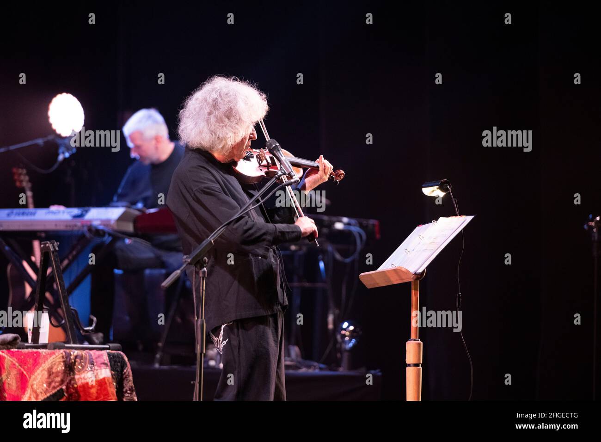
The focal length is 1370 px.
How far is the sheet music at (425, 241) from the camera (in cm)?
543.0
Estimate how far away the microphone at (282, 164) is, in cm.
563.7
